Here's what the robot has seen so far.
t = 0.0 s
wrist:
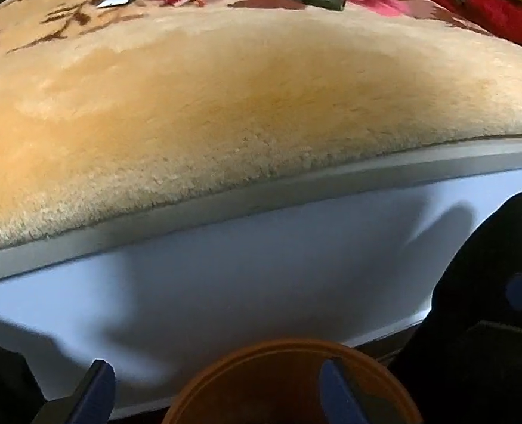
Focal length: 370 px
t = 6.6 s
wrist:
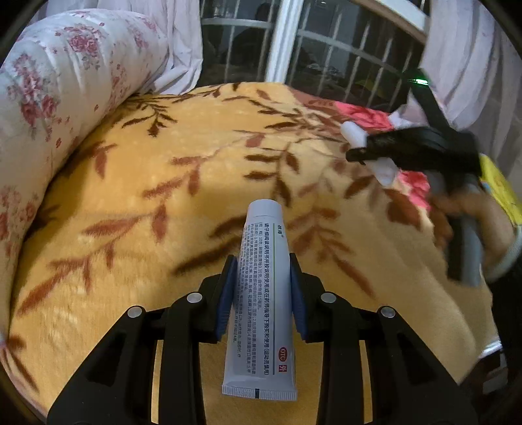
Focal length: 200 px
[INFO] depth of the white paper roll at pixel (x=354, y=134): 24.4 cm
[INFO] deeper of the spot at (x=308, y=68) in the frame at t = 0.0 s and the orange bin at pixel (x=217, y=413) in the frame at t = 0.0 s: the orange bin at pixel (x=217, y=413) in the frame at t = 0.0 s
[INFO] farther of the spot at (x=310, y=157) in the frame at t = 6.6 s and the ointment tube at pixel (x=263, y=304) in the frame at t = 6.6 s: the spot at (x=310, y=157) in the frame at t = 6.6 s
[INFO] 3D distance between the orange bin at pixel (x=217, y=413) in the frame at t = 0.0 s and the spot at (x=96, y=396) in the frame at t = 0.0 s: 31.2 cm
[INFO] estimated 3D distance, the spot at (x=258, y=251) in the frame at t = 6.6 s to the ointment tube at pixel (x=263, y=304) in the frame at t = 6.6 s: 2.9 cm
